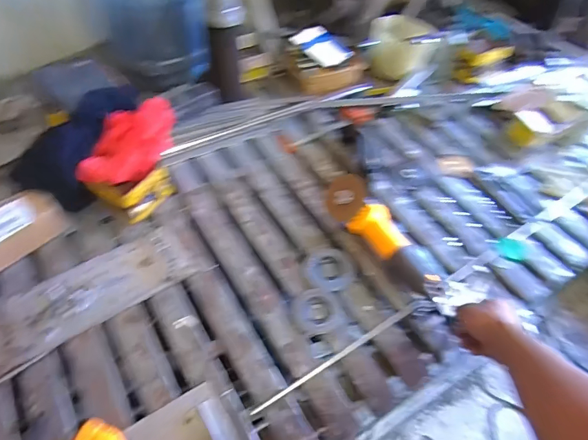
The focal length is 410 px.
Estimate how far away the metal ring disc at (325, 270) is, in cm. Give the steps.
Opposite edges: (303, 270), (354, 270)
Actual size ≈ 10.0 cm
Size in pixels = 354 − 303 = 51 px
Depth = focal length × actual size ÷ size in pixels = 410 × 10.0 ÷ 51 = 80.4 cm
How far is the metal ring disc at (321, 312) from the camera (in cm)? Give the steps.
Opposite edges: (294, 321), (338, 302)
Actual size ≈ 8.7 cm
Size in pixels = √((338 − 294)² + (321 − 302)²) = 48 px
Depth = focal length × actual size ÷ size in pixels = 410 × 8.7 ÷ 48 = 74.3 cm
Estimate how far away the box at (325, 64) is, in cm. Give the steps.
Opposite edges: (286, 66), (365, 66)
Actual size ≈ 21.8 cm
Size in pixels = 365 − 286 = 79 px
Depth = focal length × actual size ÷ size in pixels = 410 × 21.8 ÷ 79 = 113.1 cm
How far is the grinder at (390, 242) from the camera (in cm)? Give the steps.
Opposite edges: (330, 182), (428, 295)
Actual size ≈ 29.5 cm
Size in pixels = √((428 − 330)² + (295 − 182)²) = 150 px
Depth = focal length × actual size ÷ size in pixels = 410 × 29.5 ÷ 150 = 80.6 cm
